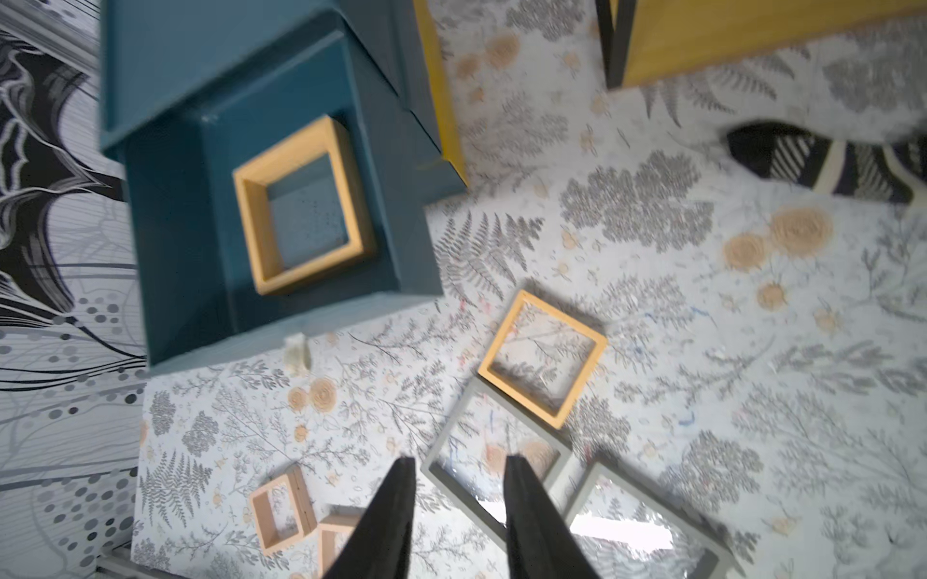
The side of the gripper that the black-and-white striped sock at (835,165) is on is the right.
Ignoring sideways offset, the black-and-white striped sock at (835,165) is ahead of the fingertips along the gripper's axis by 19.0 cm.
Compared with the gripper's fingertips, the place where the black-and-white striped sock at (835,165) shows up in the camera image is higher.
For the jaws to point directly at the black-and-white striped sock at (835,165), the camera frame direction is up.
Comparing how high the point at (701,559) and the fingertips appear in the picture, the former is lower.
